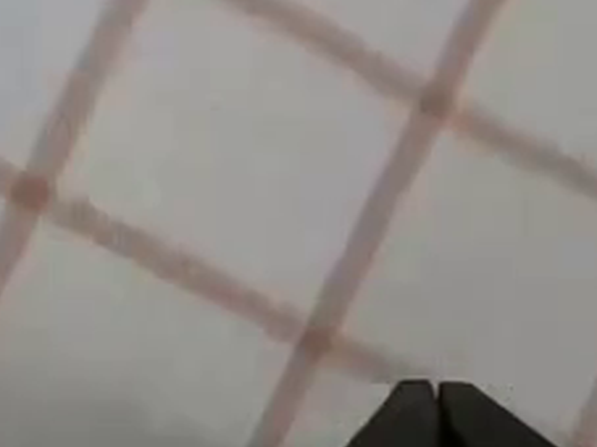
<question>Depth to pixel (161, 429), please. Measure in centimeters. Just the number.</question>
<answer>18.3</answer>
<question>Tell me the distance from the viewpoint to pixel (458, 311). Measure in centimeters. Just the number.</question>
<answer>18.5</answer>
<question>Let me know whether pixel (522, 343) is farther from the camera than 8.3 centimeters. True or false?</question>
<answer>true</answer>
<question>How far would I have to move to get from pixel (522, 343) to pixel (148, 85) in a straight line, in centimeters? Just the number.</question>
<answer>9.7</answer>
